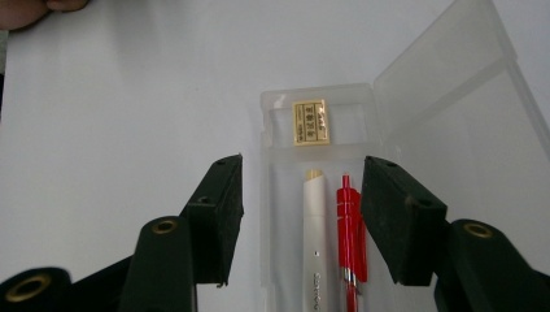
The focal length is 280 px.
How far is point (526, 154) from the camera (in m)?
0.169
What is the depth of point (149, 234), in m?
0.065
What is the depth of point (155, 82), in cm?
22.6
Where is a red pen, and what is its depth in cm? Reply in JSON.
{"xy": [352, 230], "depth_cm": 15.4}
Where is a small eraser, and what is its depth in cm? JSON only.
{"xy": [310, 116], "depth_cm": 18.1}
